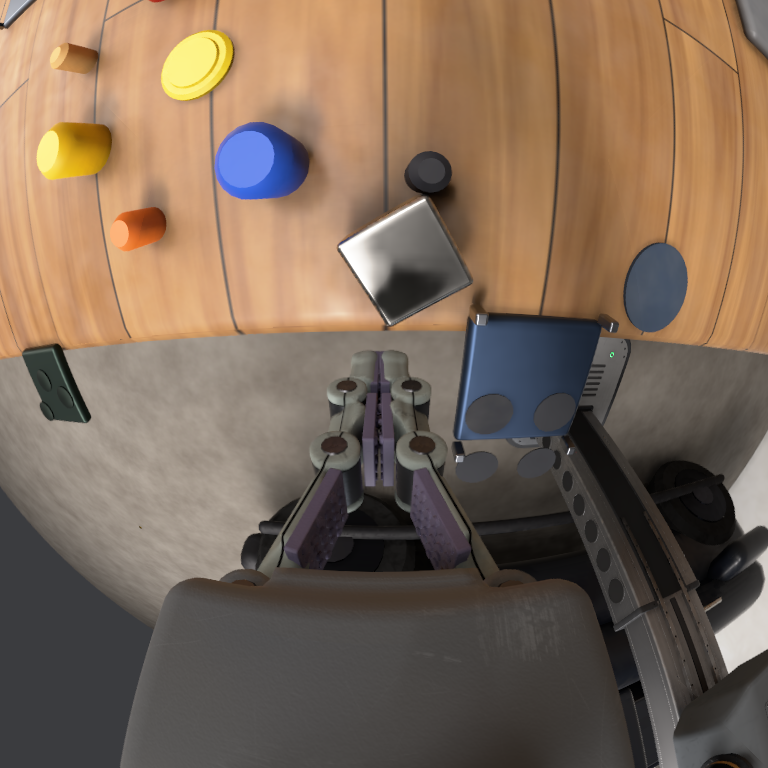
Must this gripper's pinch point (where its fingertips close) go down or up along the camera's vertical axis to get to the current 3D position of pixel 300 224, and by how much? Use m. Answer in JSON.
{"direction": "up", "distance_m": 0.093}

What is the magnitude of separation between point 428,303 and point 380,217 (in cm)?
4.8

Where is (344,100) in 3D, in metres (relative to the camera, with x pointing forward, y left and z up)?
(0.130, 0.021, 0.150)

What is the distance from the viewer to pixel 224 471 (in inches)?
59.13

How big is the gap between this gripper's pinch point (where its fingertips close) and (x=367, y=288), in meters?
0.051

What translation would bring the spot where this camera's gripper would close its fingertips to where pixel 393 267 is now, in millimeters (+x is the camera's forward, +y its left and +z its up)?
(8, -6, 57)

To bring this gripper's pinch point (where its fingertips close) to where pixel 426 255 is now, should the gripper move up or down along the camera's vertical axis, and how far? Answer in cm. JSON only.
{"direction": "up", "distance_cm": 6.3}

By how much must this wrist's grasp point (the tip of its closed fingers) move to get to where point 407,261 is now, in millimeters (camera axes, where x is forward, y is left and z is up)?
(7, -13, 60)

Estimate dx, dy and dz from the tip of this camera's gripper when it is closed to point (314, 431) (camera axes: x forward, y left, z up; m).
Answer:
(1.209, 0.287, -0.195)

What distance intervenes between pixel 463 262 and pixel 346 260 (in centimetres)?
5.5

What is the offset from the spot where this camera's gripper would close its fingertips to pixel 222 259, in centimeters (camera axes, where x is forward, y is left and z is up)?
(3.6, 9.7, 7.9)

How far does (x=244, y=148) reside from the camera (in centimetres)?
10.8

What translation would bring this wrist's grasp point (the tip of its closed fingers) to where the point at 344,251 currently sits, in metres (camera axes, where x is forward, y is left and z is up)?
(0.004, 0.016, 0.064)

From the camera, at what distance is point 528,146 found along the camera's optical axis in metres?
0.140

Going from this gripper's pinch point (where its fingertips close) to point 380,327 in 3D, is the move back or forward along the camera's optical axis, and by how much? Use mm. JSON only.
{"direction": "forward", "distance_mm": 68}

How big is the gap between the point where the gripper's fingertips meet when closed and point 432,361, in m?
1.053

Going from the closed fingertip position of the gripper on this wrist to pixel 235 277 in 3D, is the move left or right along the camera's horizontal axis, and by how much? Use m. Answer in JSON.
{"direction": "left", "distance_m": 0.090}

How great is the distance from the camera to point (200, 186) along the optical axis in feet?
0.495

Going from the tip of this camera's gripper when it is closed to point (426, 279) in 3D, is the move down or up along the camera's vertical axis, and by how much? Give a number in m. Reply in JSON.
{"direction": "up", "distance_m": 0.053}

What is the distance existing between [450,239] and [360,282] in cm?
4.7
